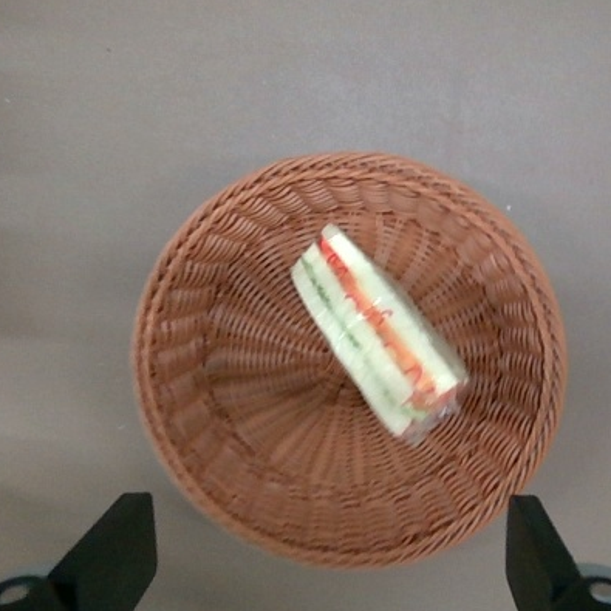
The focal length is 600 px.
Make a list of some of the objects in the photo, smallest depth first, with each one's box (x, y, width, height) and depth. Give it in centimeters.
1. wrapped sandwich: [292, 226, 175, 216], 33.6 cm
2. brown wicker basket: [133, 153, 433, 415], 45.6 cm

